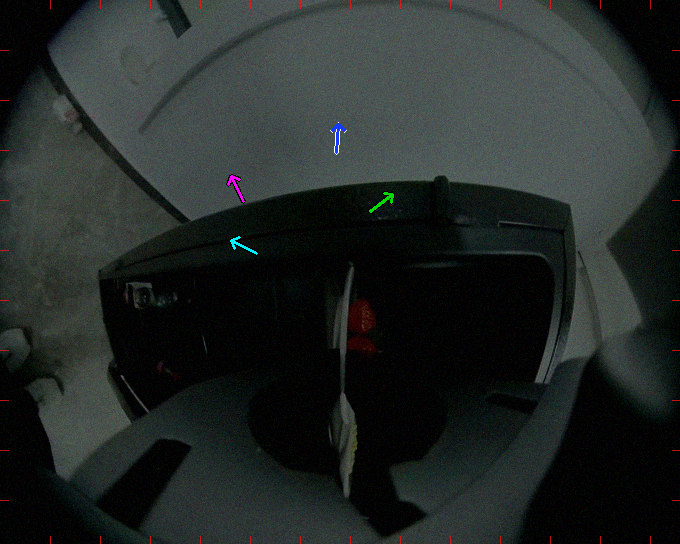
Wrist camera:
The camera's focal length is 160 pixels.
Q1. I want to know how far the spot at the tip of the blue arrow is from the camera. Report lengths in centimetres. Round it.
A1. 32 cm

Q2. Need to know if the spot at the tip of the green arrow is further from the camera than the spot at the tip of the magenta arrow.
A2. nope

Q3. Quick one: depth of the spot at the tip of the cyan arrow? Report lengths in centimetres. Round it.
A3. 8 cm

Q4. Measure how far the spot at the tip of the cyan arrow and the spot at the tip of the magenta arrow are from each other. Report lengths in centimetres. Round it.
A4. 58 cm

